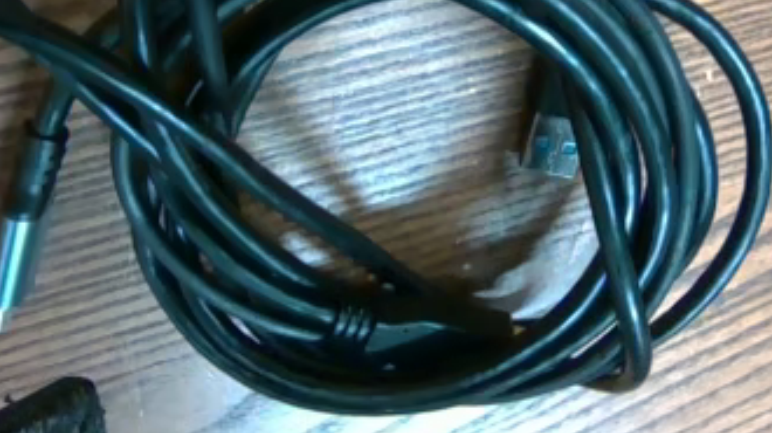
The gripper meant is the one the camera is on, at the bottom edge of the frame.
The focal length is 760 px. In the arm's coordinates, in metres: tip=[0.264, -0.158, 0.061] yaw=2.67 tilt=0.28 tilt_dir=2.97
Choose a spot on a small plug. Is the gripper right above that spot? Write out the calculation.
Small plug: pixel (40, 157)
Where the gripper would land: (392, 195)
Offset right in the picture ≈ -0.062 m
Offset up in the picture ≈ 0.016 m
Picture right, in the arm's axes = (cos(yaw), sin(yaw)) = (cos(2.67), sin(2.67)) = (-0.891, 0.454)
Picture up, in the arm's axes = (-sin(yaw), cos(yaw)) = (-0.454, -0.891)
Move = offset right × picture right + offset up × picture up = -0.062 × (-0.891, 0.454) + 0.016 × (-0.454, -0.891) = (0.048, -0.042) m
New position = tip + move = (0.264, -0.158) + (0.048, -0.042) = (0.312, -0.200) m
Distance to move = √(0.048² + (-0.042)²) = 0.064 m
Lined up (within 0.02 m)? 0.064 ≥ 0.02, so no
